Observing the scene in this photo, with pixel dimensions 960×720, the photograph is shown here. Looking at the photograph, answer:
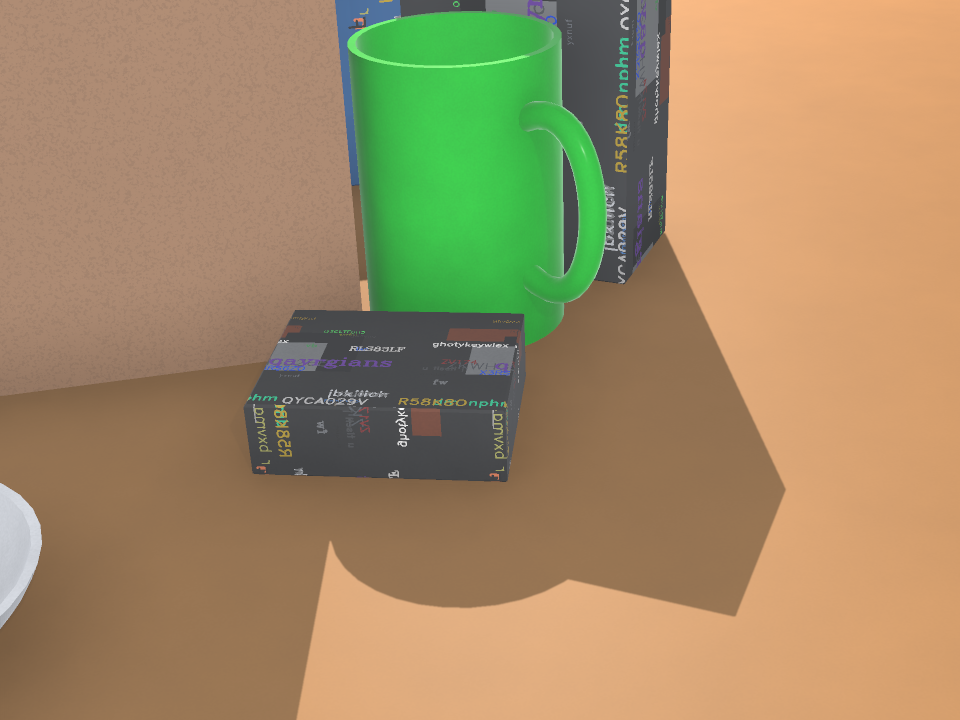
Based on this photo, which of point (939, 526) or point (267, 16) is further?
point (267, 16)

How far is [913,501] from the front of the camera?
425 mm

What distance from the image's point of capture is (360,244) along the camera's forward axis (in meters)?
0.623

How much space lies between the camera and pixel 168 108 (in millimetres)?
472

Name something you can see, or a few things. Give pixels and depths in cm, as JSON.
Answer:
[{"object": "mug", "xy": [471, 167], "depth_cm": 48.6}]

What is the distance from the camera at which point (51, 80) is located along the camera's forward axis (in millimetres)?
460

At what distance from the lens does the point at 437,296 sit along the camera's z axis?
20.12 inches

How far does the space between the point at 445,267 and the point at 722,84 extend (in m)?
0.376

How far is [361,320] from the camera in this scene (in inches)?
19.36

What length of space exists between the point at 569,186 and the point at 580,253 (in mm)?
85

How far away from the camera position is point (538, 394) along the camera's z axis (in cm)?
49.4

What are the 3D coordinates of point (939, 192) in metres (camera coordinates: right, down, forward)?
(0.222, -0.081, 0.652)

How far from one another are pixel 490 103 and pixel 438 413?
11.7cm

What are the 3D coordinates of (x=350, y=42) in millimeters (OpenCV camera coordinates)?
(-48, -118, 503)

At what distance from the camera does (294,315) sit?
49.7 centimetres

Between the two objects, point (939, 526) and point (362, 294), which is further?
point (362, 294)

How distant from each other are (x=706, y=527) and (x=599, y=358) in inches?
4.52

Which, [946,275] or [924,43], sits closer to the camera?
[946,275]
